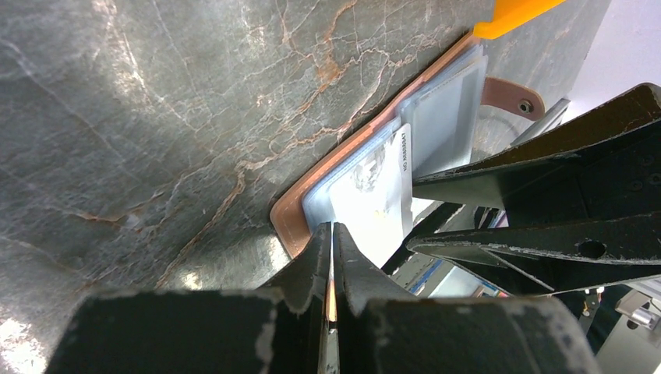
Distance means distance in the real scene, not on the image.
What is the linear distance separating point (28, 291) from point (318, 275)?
6.7 centimetres

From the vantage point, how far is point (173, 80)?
0.08 metres

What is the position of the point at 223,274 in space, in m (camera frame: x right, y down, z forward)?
(-0.041, 0.031, 0.123)

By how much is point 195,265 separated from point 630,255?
6.63 inches

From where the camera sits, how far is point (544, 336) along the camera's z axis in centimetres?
3.1

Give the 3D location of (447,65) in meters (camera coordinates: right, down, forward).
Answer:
(0.057, -0.064, 0.173)

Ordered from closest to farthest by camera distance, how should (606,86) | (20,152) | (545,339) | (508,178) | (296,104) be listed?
1. (545,339)
2. (20,152)
3. (296,104)
4. (508,178)
5. (606,86)

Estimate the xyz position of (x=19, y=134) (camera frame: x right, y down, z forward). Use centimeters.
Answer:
(-6.1, -1.0, 6.4)

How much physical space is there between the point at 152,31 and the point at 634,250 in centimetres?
18.3

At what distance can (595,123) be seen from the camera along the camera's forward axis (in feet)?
0.53

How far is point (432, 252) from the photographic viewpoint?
185mm

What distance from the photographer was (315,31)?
10.7 cm

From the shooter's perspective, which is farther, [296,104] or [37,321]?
[296,104]

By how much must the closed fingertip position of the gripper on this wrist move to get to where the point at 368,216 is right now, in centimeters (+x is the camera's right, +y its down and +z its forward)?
(1.8, -0.4, 2.3)

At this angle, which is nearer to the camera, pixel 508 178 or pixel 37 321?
pixel 37 321

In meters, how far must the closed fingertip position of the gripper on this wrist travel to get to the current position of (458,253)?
0.08

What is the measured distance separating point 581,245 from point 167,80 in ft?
0.56

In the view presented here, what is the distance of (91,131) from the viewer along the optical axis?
0.07m

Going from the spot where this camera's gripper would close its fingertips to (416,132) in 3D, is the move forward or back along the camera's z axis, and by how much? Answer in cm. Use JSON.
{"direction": "forward", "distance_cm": 2.5}

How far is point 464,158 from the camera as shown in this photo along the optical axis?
0.23 metres

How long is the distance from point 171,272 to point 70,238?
32 millimetres

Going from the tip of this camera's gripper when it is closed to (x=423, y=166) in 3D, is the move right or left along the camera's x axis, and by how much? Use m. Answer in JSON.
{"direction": "right", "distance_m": 0.053}

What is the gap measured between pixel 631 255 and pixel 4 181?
0.20 m

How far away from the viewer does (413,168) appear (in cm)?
18.8

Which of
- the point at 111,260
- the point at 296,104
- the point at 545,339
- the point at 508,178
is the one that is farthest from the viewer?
the point at 508,178

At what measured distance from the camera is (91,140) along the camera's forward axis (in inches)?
2.89

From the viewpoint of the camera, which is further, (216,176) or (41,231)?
(216,176)
